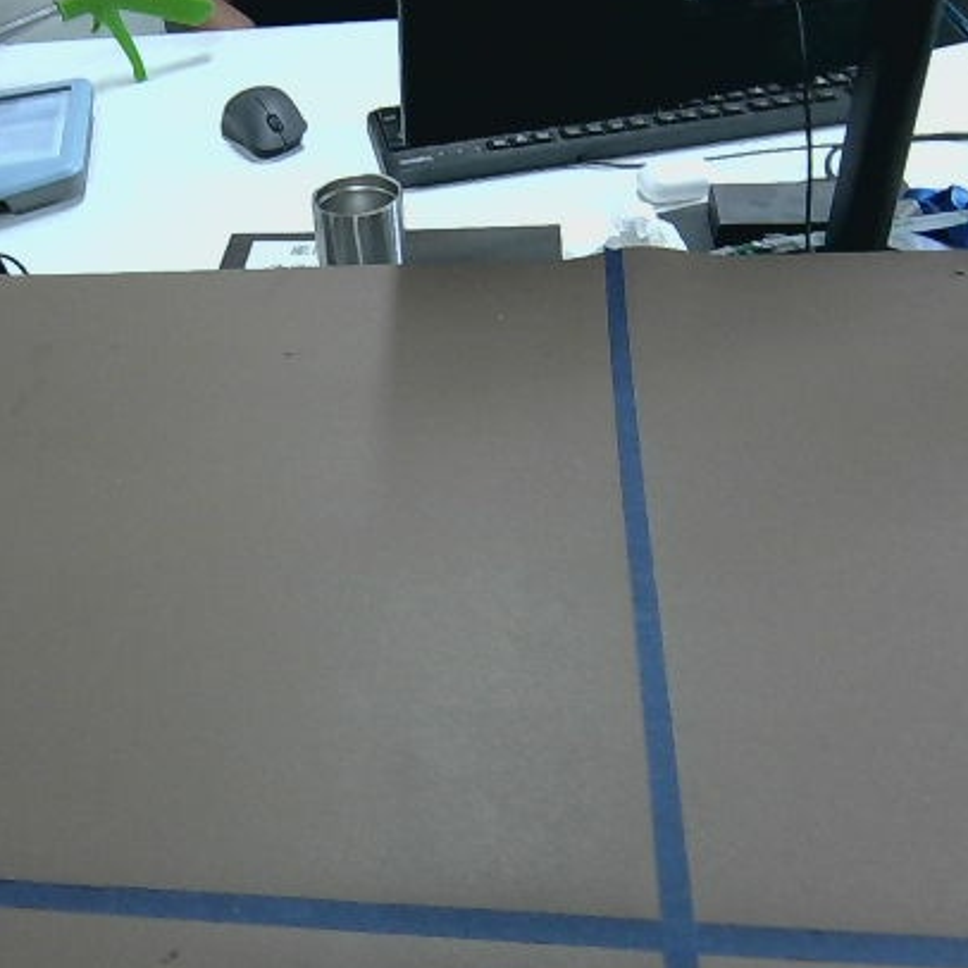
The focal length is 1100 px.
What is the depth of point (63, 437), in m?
0.545
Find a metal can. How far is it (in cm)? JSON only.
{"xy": [358, 215], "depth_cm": 66.8}
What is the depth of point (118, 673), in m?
0.435
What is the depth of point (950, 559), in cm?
44.4
